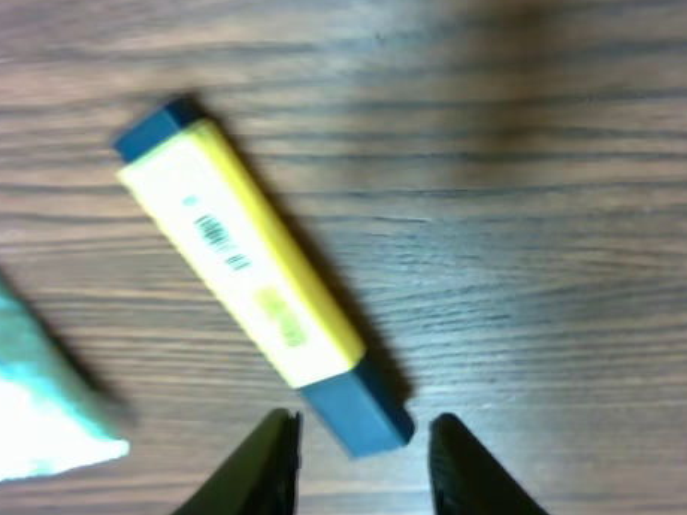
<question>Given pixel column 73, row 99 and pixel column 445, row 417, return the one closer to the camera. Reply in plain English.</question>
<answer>Pixel column 445, row 417 is closest.</answer>
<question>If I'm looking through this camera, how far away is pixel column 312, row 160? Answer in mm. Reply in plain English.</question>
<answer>Roughly 123 mm.</answer>
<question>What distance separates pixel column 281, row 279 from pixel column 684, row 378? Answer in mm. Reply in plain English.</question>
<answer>approx 120 mm</answer>
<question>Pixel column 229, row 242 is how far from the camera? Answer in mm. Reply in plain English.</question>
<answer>About 126 mm.</answer>
